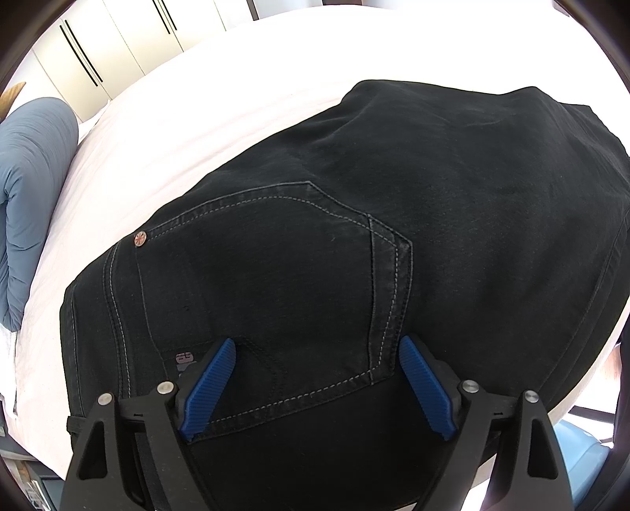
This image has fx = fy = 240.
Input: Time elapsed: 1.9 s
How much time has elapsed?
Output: 1.9 seconds have elapsed.
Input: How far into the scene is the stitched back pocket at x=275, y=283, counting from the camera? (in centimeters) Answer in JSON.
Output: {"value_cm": 15.2}
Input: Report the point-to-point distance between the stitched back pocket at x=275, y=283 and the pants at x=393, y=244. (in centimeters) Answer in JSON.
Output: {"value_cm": 7.9}
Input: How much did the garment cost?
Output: The photo doesn't show a price, so I can't tell what it cost.
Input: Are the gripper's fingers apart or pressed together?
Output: Apart
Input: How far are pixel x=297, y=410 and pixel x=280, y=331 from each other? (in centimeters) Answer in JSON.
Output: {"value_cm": 5.2}
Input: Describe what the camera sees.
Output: A black garment with pale stitching and a pocket lies spread over a large pale surface. Two dark gripper fingers with blue pads reach in from the bottom of the view. Behind it are a rolled-looking blue-grey item on the left and white cabinets with dark handles.
